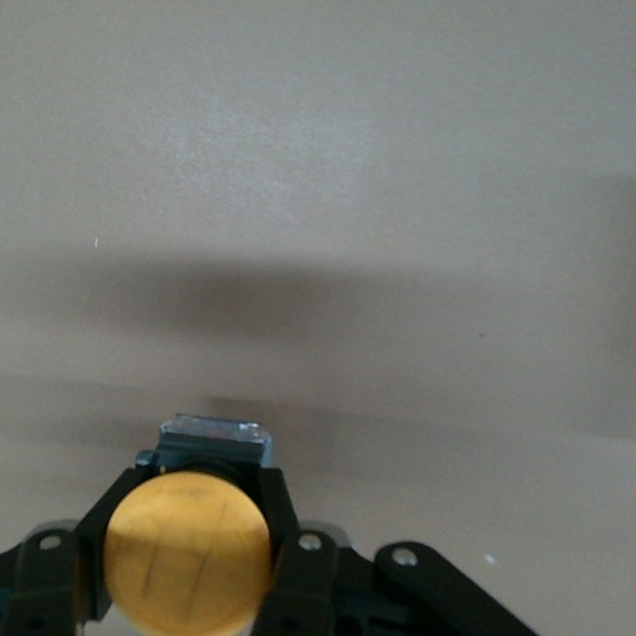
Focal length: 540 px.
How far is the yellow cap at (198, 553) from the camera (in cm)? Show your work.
Real span ~ 3.7 cm
Edge pixels: (104, 553), (270, 553)
Span in the image = 270 - 104 = 166 px
Depth = focal length * real span / span in the image = 540 * 3.7 / 166 = 12.0 cm
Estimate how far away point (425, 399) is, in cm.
23.4
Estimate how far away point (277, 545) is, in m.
0.121
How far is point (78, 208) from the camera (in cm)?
22.9
